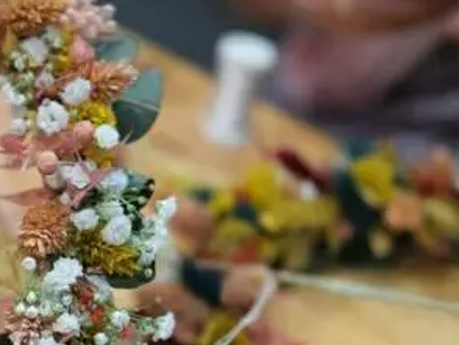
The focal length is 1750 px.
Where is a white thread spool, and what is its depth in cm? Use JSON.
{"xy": [238, 85], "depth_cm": 85.2}
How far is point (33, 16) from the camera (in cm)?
57.9
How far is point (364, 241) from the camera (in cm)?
74.8
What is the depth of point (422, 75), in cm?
88.6
